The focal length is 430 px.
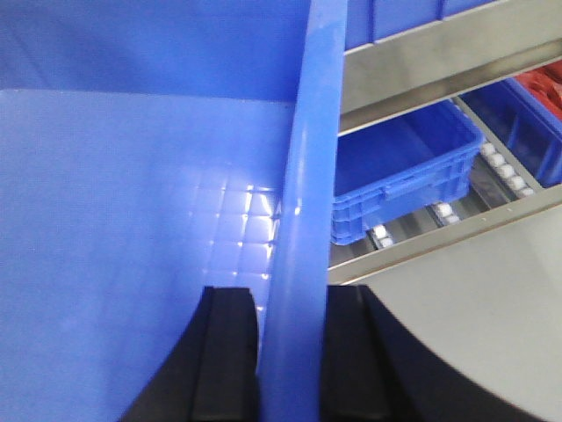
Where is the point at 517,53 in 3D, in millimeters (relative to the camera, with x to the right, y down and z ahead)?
(239, -145, 443)

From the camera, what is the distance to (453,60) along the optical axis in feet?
1.406

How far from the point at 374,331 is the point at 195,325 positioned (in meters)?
0.038

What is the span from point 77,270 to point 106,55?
161 mm

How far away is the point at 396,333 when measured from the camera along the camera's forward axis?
89mm

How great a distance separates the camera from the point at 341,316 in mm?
99

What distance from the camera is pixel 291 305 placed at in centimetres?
10.5

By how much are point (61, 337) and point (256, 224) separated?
0.139 meters

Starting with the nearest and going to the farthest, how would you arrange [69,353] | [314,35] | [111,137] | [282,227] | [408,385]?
[408,385] < [282,227] < [314,35] < [69,353] < [111,137]

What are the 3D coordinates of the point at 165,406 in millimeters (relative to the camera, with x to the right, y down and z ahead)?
(-18, 34, 71)

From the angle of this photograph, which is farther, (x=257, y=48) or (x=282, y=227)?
(x=257, y=48)

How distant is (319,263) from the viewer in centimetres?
11.1

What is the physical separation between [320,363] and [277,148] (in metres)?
0.257

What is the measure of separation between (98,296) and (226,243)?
8.9 centimetres

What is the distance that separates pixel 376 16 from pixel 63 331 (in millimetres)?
329

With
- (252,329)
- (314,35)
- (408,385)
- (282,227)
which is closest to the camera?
(408,385)

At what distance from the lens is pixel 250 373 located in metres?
0.085

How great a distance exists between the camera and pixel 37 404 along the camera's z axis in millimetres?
253

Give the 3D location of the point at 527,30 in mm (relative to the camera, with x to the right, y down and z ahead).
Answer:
(236, -159, 421)

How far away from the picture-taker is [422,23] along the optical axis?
0.384 m

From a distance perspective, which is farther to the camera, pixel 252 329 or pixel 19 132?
pixel 19 132

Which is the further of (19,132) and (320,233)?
(19,132)

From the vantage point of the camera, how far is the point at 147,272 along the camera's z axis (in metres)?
0.287
